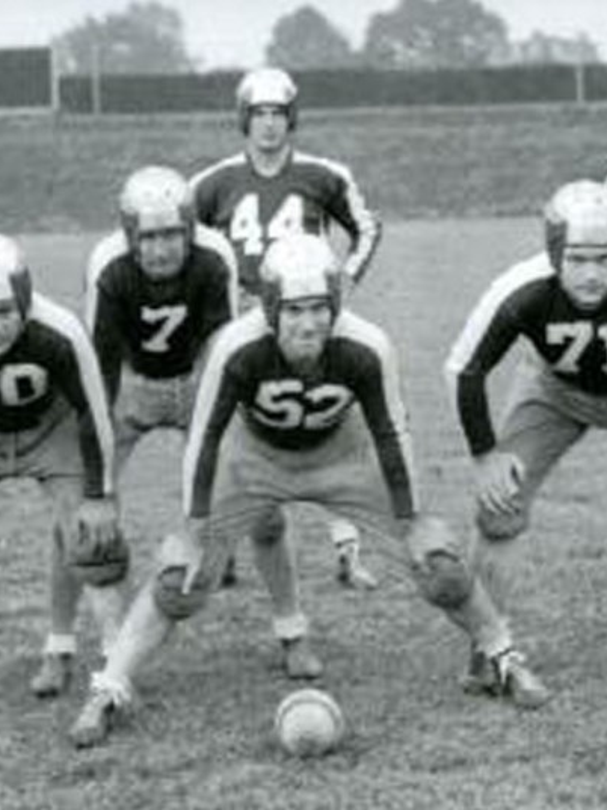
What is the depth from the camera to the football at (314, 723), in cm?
685.5
